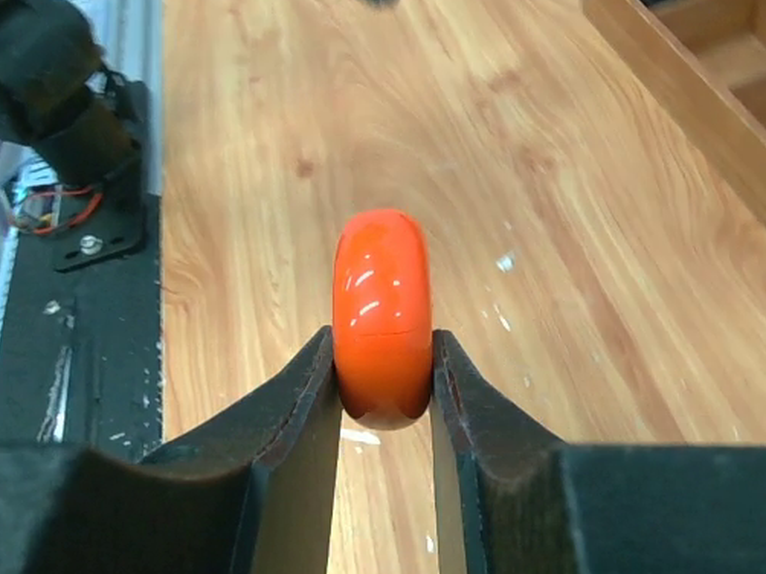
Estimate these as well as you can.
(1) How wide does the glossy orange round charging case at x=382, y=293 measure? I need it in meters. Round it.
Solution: 0.02 meters
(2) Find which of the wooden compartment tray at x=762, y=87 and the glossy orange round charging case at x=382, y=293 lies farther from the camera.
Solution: the wooden compartment tray
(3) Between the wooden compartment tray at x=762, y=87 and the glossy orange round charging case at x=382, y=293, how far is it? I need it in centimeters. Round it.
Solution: 34 centimeters
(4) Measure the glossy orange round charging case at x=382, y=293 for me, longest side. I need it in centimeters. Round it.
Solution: 4 centimeters
